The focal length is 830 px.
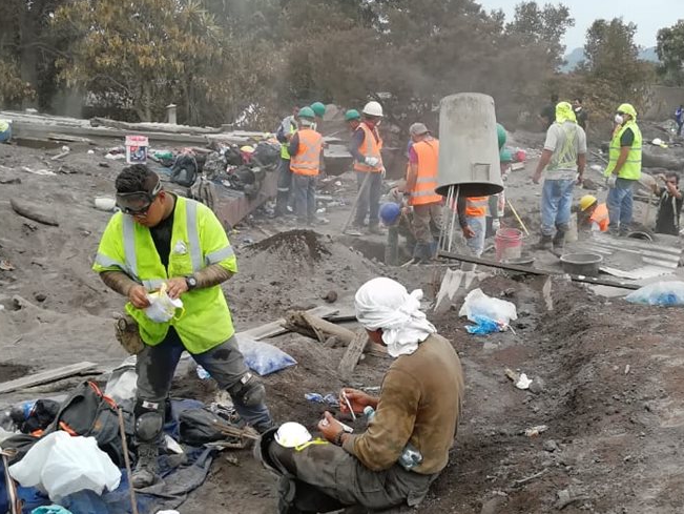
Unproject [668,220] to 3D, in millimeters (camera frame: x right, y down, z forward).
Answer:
(4825, -554, 11960)

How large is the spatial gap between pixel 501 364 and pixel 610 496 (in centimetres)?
309

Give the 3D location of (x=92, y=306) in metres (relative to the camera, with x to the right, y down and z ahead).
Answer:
(-2.57, 0.53, 9.00)

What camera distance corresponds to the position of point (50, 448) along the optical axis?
477 cm

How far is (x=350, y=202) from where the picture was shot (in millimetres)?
14938

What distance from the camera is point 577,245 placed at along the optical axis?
10.1 meters

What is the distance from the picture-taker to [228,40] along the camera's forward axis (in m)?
21.6

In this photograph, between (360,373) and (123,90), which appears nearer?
(360,373)

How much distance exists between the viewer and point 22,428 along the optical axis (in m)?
5.50

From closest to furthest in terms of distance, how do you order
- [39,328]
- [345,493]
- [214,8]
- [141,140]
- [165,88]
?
[345,493] → [39,328] → [141,140] → [165,88] → [214,8]

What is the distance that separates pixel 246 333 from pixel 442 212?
3.59m

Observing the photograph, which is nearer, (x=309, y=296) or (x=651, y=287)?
(x=651, y=287)

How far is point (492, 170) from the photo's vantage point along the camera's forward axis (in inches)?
329

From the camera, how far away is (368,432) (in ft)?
12.0

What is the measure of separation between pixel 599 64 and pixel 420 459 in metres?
25.7

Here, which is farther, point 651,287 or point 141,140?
point 141,140

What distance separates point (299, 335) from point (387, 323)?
3.58 metres

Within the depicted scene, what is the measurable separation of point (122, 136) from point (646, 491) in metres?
14.2

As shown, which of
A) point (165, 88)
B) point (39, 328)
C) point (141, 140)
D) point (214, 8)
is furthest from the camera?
point (214, 8)

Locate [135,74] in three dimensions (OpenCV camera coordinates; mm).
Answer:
(-4785, -4243, 20554)

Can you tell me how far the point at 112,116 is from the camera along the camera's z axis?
2382 centimetres

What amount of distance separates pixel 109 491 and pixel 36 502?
15.1 inches

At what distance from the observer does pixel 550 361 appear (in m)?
6.68
